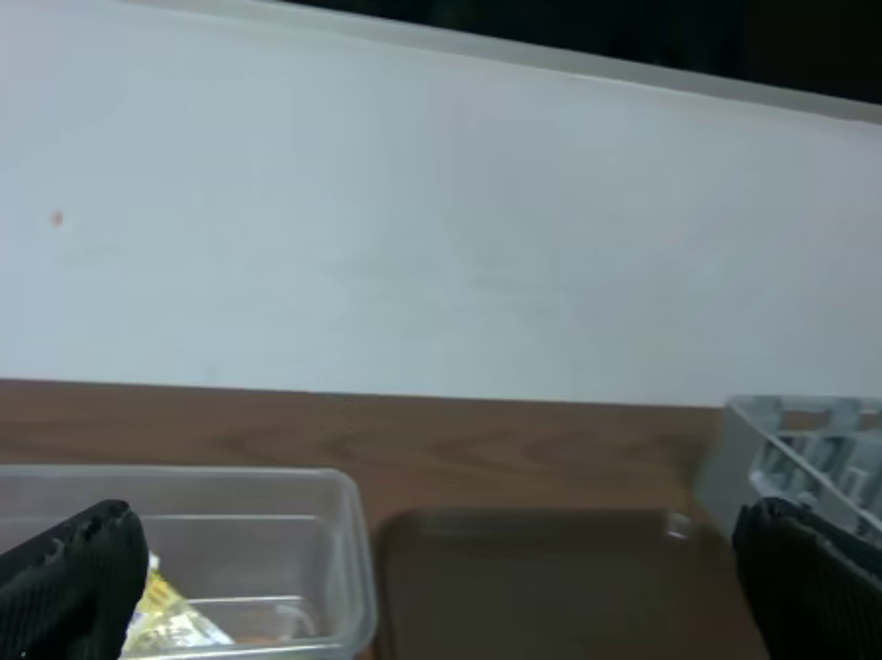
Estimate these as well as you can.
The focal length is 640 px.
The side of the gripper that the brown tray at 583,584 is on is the right.
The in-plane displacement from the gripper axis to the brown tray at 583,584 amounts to 10.9 cm to the right and 32.5 cm down.
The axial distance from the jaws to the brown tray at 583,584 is 26.7 cm.
